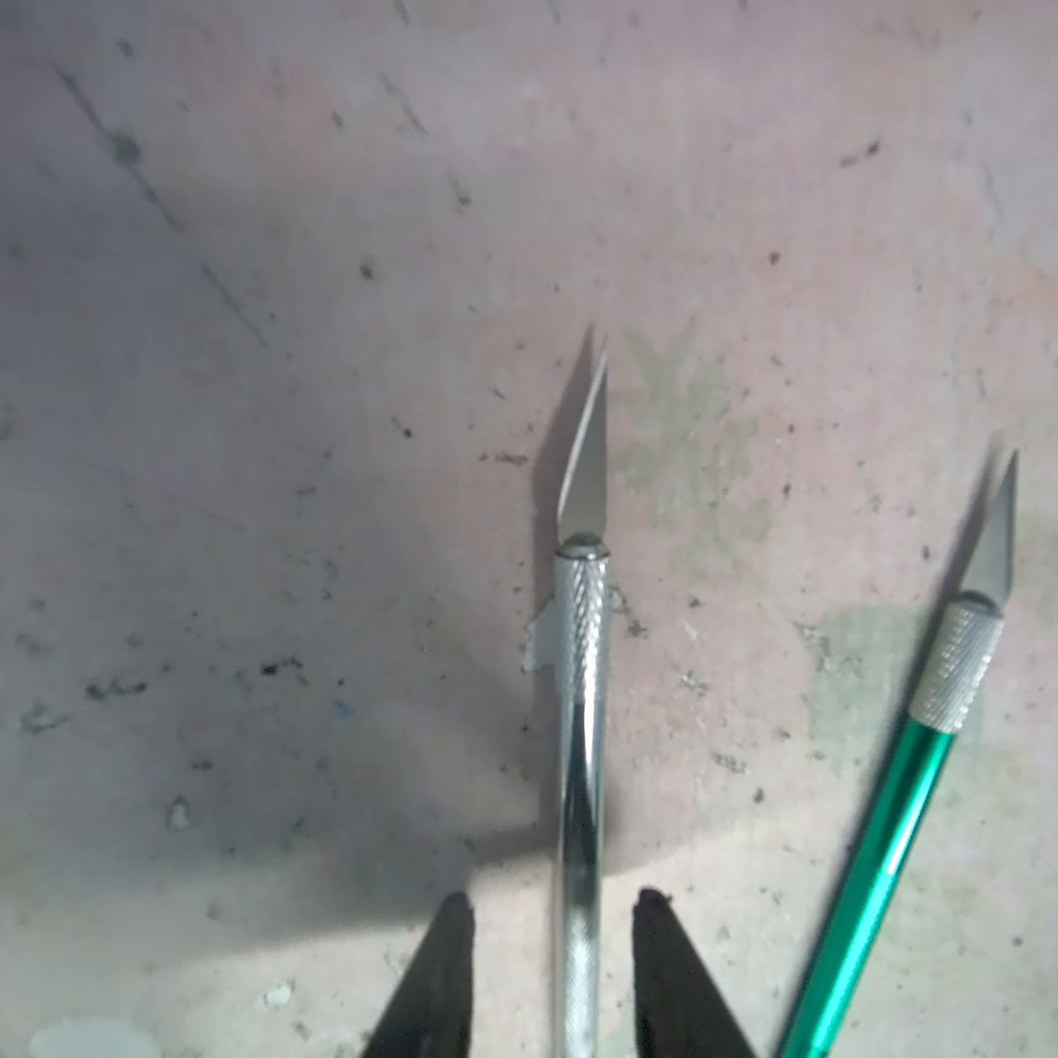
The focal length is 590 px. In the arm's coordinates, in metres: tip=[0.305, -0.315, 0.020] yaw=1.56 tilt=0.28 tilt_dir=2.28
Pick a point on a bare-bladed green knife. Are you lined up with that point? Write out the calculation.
Bare-bladed green knife: pixel (908, 804)
Where the gripper would land: (551, 888)
Error right in the image: about 0.063 m
Error up in the image: about 0.009 m
Image right, in the arm's axes = (cos(yaw), sin(yaw)) = (cos(1.56), sin(1.56)) = (0.011, 1.000)
Image up, in the arm's axes = (-sin(yaw), cos(yaw)) = (-1.000, 0.011)
Move = error right * image right + error up * image up = 0.063 * (0.011, 1.000) + 0.009 * (-1.000, 0.011) = (-0.008, 0.063) m
Target = tip + move = (0.305, -0.315) + (-0.008, 0.063) = (0.297, -0.252) m
Distance to move = sqrt((-0.008)^2 + 0.063^2) = 0.064 m
Lined up (within 0.02 m)? 0.064 >= 0.02, so no
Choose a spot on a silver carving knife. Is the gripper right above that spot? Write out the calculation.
Silver carving knife: pixel (582, 733)
Where the gripper would land: (551, 888)
Error right in the image: about 0.005 m
Error up in the image: about 0.026 m
Image right, in the arm's axes = (cos(yaw), sin(yaw)) = (cos(1.56), sin(1.56)) = (0.011, 1.000)
Image up, in the arm's axes = (-sin(yaw), cos(yaw)) = (-1.000, 0.011)
Move = error right * image right + error up * image up = 0.005 * (0.011, 1.000) + 0.026 * (-1.000, 0.011) = (-0.026, 0.005) m
Target = tip + move = (0.305, -0.315) + (-0.026, 0.005) = (0.279, -0.310) m
Distance to move = sqrt((-0.026)^2 + 0.005^2) = 0.026 m
Lined up (within 0.02 m)? 0.026 >= 0.02, so no
